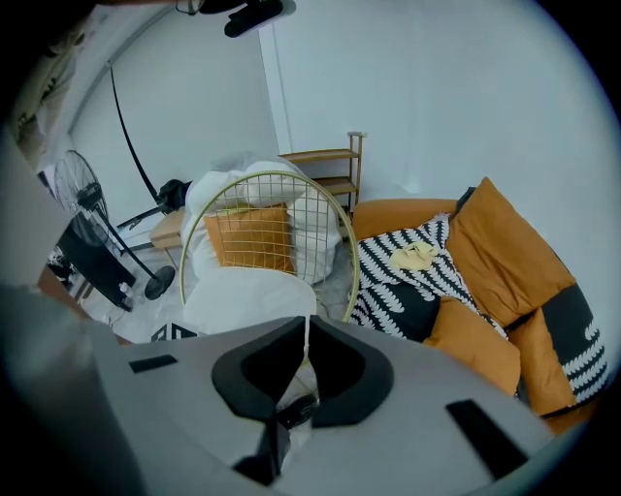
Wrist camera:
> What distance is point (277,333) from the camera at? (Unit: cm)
In camera coordinates, point (277,333) has a depth of 7.6 centimetres.
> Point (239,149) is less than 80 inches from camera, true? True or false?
True.
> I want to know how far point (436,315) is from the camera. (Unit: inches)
The distance from the camera to point (436,315) is 14.0 inches.
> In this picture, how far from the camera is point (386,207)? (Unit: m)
Measured from the camera, point (386,207) is 0.578 metres away.
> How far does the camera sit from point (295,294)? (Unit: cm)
The camera sees point (295,294) at a depth of 40.6 centimetres.
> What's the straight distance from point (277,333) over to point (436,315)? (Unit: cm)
The distance from point (277,333) to point (436,315) is 52.9 centimetres.
